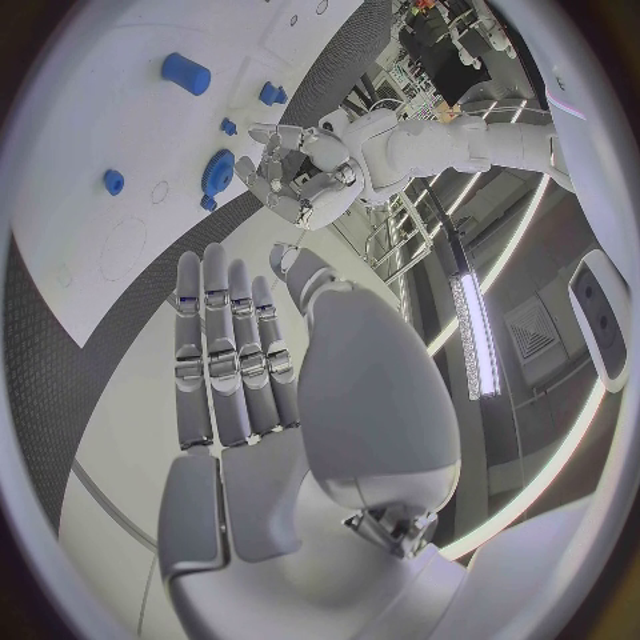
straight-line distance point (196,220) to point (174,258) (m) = 0.07
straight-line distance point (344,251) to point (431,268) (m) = 1.80
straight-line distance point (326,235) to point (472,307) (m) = 0.94
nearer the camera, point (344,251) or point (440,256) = point (344,251)
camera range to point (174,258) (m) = 0.25
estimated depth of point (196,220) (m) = 0.25
